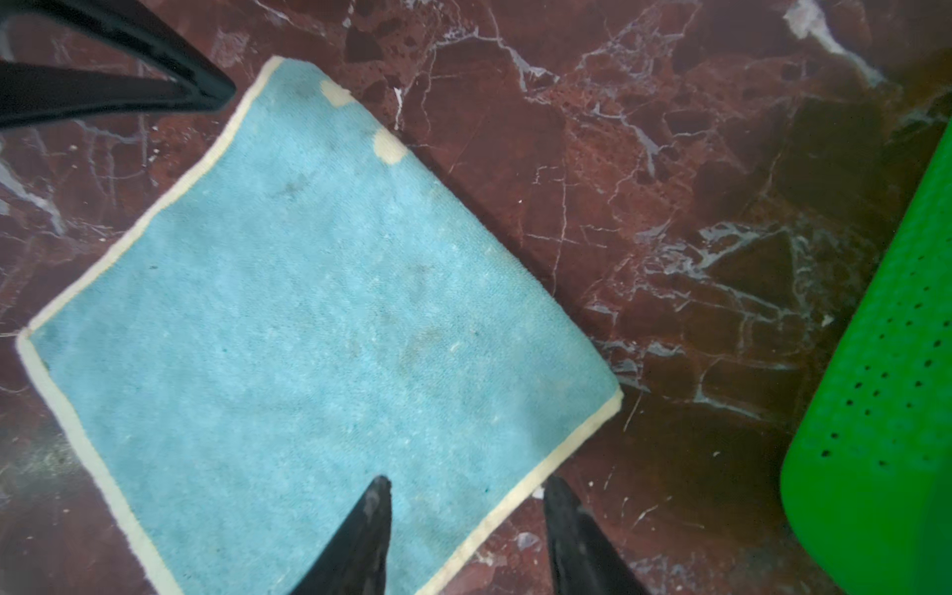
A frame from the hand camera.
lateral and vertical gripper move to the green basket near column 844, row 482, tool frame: 14.1 cm right; 2.4 cm down
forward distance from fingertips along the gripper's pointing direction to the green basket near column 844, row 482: 1.8 cm
